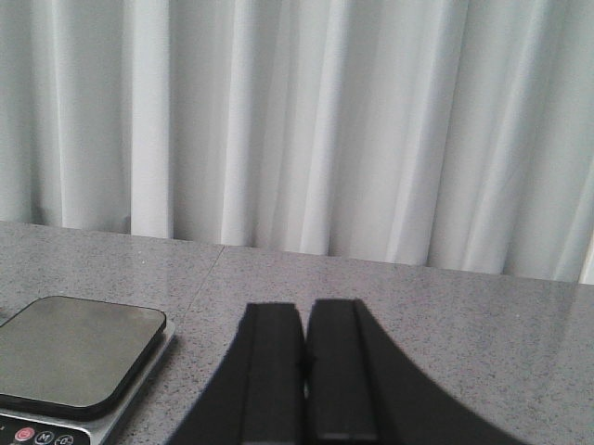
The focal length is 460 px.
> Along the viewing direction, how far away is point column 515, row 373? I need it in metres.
0.484 meters, roughly.
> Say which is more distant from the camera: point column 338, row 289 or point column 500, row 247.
Point column 500, row 247 is the more distant one.
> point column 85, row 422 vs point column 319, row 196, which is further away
That's point column 319, row 196.
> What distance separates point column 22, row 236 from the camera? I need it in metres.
About 0.695 meters from the camera.
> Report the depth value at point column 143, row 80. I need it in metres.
That's 0.667 meters.
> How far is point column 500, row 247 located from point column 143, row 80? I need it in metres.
Best guess: 0.602 meters.
